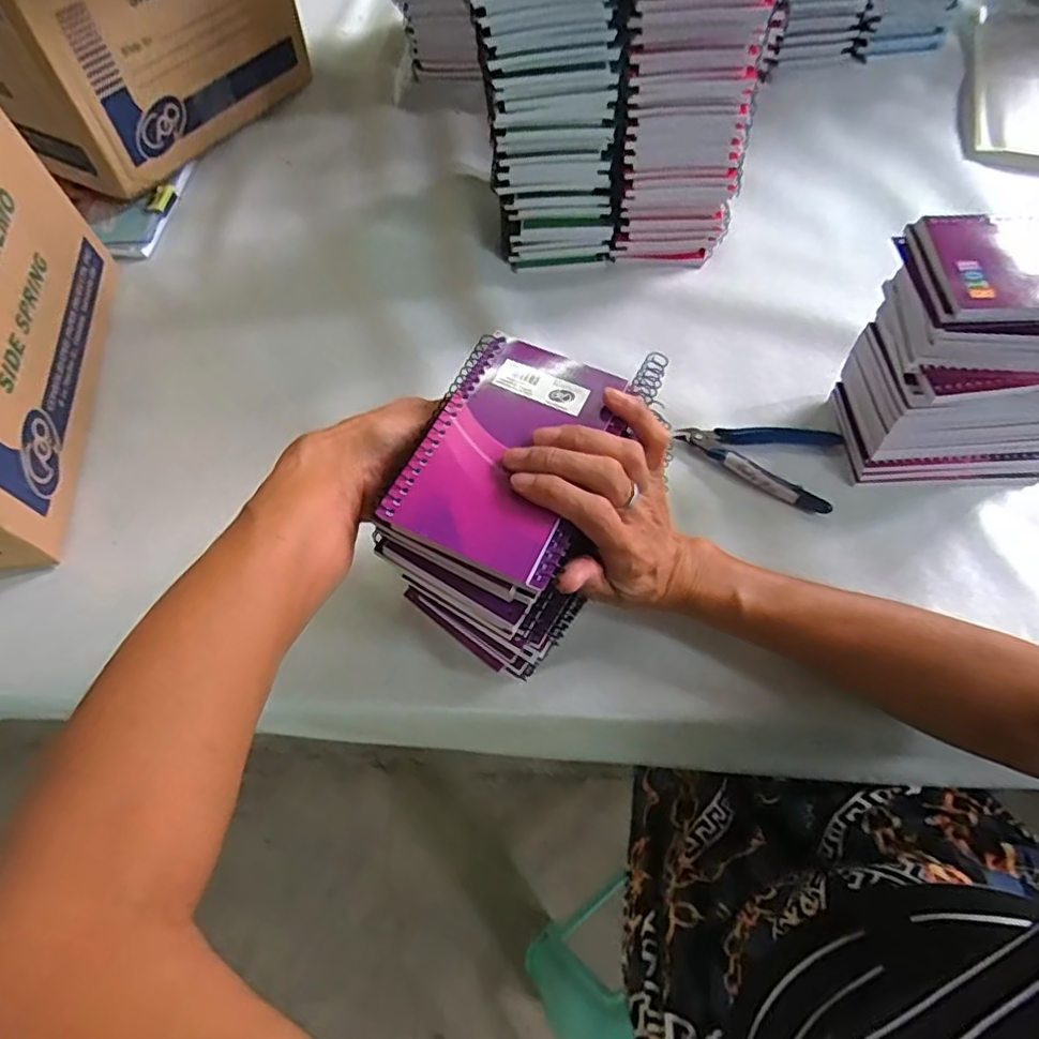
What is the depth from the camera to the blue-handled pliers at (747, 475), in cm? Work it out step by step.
Opposite edges: (676, 430), (834, 445)
Physical size across the line of sight ≈ 11.7 cm
Size in the image = √((834 − 676)² + (445 − 430)²) = 159 px
Focal length ≈ 640 px
Depth = focal length × physical size / size in the image = 640 × 11.7 / 159 = 47.1 cm
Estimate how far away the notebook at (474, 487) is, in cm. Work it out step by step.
Opposite edges: (550, 351), (454, 560)
Physical size across the line of sight ≈ 11.8 cm
Size in the image = √((550 − 454)² + (560 − 351)²) = 230 px
Depth = focal length × physical size / size in the image = 640 × 11.8 / 230 = 32.8 cm
